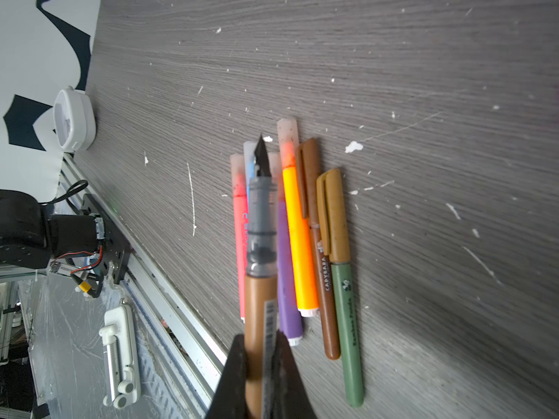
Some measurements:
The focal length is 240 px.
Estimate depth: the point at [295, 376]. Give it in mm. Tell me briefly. Maybe 69 mm.
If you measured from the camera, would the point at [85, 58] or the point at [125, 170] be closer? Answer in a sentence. I'd say the point at [125, 170].
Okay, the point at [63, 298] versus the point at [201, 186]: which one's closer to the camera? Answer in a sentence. The point at [201, 186] is the nearer one.
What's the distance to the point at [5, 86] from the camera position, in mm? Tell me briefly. Somewhere near 422 mm.
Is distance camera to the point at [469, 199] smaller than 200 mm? yes
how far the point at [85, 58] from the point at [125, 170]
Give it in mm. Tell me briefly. About 359 mm.
